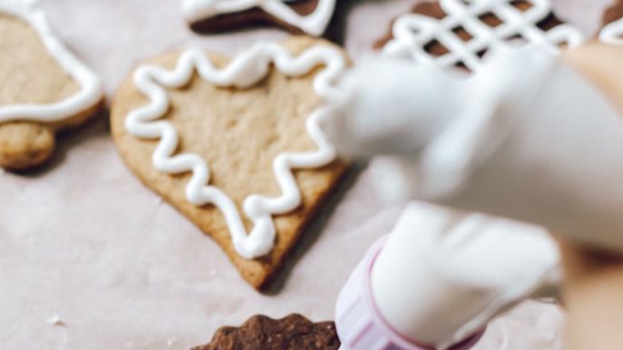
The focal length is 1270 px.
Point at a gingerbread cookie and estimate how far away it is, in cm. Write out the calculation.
Location: (235, 143)
Edges: (160, 57), (305, 224)
Size in pixels = √((305 - 160)² + (224 - 57)²) = 221 px
Real size ≈ 7.4 cm
Depth = focal length × real size / size in pixels = 1270 × 7.4 / 221 = 42.5 cm
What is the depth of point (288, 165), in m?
0.415
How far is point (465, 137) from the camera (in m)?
0.230
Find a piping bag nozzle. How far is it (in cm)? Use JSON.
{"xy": [379, 338], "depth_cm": 29.3}
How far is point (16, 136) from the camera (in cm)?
41.7
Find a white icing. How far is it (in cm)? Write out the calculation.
Location: (199, 167)
Edges: (199, 49), (268, 251)
Size in pixels = √((268 - 199)² + (251 - 49)²) = 213 px
Real size ≈ 7.1 cm
Depth = focal length × real size / size in pixels = 1270 × 7.1 / 213 = 42.3 cm
